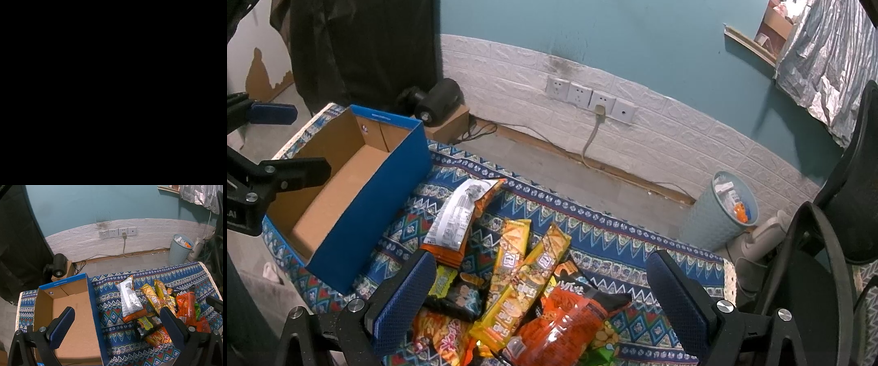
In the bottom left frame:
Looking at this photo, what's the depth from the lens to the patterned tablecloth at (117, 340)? about 11.3 inches
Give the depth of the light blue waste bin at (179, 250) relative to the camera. about 31.1 inches
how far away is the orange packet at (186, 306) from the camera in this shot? about 10.1 inches
